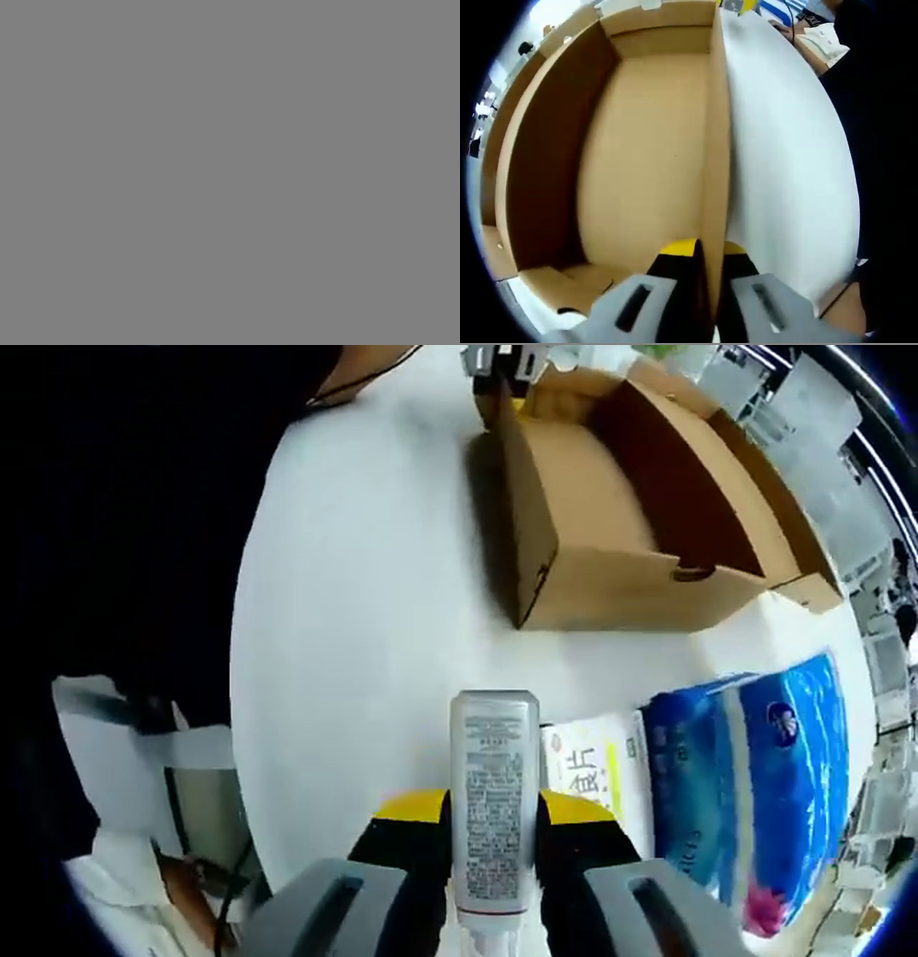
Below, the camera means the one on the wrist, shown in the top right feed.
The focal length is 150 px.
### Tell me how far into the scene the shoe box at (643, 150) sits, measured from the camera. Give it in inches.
The camera is 5.4 inches from the shoe box at (643, 150).

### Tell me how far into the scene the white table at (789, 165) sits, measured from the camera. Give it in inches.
The camera is 5.6 inches from the white table at (789, 165).

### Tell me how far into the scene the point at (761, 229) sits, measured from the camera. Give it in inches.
The camera is 5.1 inches from the point at (761, 229).

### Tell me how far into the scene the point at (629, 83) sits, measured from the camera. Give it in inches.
The camera is 5.8 inches from the point at (629, 83).

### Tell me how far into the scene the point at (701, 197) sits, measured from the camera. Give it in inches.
The camera is 5.1 inches from the point at (701, 197).

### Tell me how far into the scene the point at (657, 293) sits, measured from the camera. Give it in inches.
The camera is 1.9 inches from the point at (657, 293).

